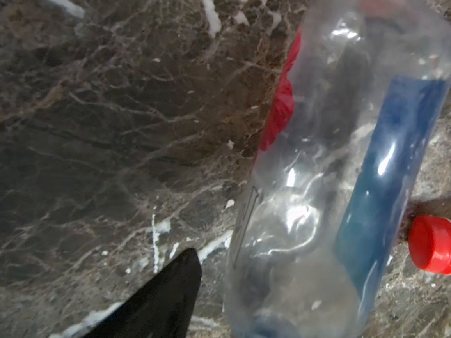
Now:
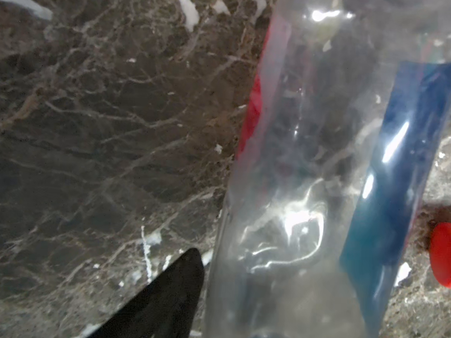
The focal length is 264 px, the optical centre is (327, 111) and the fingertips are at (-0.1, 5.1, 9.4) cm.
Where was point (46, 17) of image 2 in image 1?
[78, 15]
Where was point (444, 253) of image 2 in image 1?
[422, 242]
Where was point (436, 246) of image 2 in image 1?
[415, 236]
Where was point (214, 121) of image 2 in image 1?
[228, 119]
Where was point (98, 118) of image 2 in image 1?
[119, 111]
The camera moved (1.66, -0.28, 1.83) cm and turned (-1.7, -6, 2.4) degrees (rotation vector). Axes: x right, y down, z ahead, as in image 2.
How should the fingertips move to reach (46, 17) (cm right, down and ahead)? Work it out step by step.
Same point in image 1: (78, 15)
Lens distortion: small
With the camera's turn undone = (78, 15) rotated by (1.7, 6, -2.4) degrees = (120, 24)
Parallax in x = 120 - 46 = 74 px
Pixels from centre = 120 - 327 = -207 px
Depth = (focal length * move right - pixels from centre * move ahead) / parallax = (264 * 1.66 - (-207) * 1.83) / 74 = (438.24 - (-378.81)) / 74 = 817.05 / 74 = 11.0 cm
Right of the camera ≈ -11.8 cm
Down from the camera ≈ -3.7 cm
Offset = (right, down, depth) - fingertips = (-11.8, -3.7, 11.0) - (-0.1, 5.1, 9.4) = (-11.7, -8.8, 1.6) cm
Between the fingers? no
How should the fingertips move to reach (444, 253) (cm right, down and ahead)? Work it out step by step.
Same point in image 1: (422, 242)
Lens distortion: small
With the camera's turn undone = (422, 242) rotated by (1.7, 6, -2.4) degrees = (458, 233)
Parallax in y = 233 - 253 = -20 px
Pixels from centre = 233 - 111 = 122 px
Depth = (focal length * move down - pixels from centre * move ahead) / parallax = (264 * (-0.28) - 122 * 1.83) / (-20) = (-73.92 - 223.26) / (-20) = -297.18 / (-20) = 14.9 cm
Right of the camera ≈ 6.6 cm
Down from the camera ≈ 7.6 cm
Offset = (right, down, depth) - fingertips = (6.6, 7.6, 14.9) - (-0.1, 5.1, 9.4) = (6.7, 2.5, 5.5) cm
Between the fingers? no
